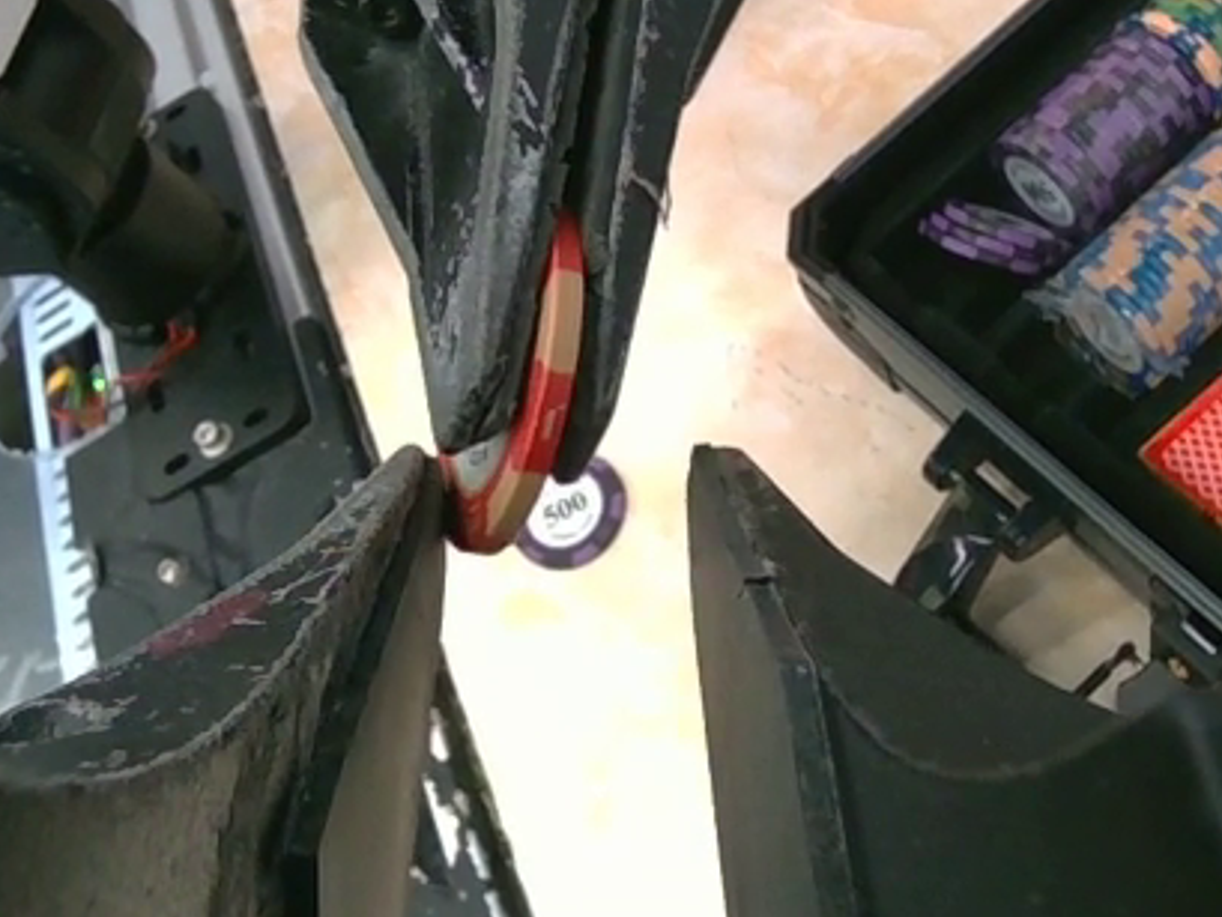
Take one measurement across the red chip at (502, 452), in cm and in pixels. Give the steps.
Physical size: about 3.0 cm
Edge pixels: (457, 545), (585, 286)
Size in pixels = sqrt((585 - 457)^2 + (545 - 286)^2) = 289 px
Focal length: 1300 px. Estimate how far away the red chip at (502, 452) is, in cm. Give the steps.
Depth = focal length * physical size / size in pixels = 1300 * 3.0 / 289 = 13.5 cm
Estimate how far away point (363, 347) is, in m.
0.49
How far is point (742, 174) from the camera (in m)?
0.46
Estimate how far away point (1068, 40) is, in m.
0.39
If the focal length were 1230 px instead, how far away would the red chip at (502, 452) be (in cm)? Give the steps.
Depth = focal length * physical size / size in pixels = 1230 * 3.0 / 289 = 12.8 cm
